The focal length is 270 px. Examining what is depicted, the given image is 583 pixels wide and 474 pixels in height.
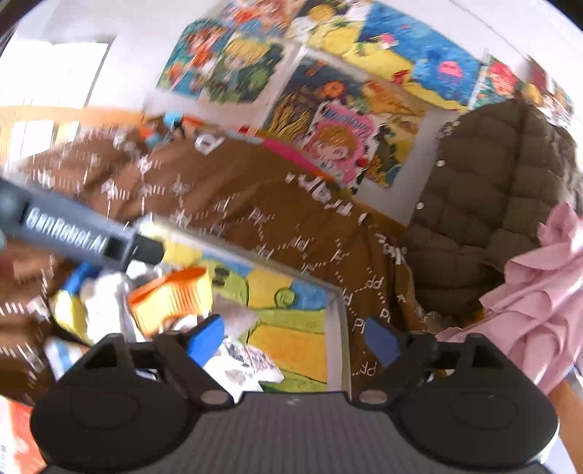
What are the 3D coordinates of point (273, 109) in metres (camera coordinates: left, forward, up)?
(0.078, 0.891, 0.530)

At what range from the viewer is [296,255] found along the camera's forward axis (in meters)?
0.48

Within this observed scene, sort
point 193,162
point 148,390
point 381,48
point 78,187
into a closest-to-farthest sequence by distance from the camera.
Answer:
point 148,390
point 78,187
point 193,162
point 381,48

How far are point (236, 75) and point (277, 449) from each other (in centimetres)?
111.6

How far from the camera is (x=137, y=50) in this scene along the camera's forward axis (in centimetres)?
84.3

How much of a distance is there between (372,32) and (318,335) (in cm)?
106.2

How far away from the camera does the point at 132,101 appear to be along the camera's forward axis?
926 millimetres

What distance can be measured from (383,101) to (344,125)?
0.18 meters

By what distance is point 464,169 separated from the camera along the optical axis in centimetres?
56.9

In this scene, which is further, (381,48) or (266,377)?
(381,48)

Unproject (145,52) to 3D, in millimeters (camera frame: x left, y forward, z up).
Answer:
(692, 846, 934)

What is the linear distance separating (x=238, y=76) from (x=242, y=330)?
37.62 inches

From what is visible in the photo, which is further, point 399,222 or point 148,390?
point 399,222

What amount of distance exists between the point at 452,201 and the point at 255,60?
856mm

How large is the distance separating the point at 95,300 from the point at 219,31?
1129mm

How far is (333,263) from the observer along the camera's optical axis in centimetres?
49.0

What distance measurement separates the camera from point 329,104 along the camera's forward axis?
0.86 m

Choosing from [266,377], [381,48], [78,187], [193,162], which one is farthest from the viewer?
[381,48]

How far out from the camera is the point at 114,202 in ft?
1.23

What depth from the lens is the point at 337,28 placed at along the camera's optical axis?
75.4 cm

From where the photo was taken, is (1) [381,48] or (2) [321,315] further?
(1) [381,48]

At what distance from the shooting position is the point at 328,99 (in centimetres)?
85.6

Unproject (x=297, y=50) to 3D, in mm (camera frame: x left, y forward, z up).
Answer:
(-9, 807, 765)
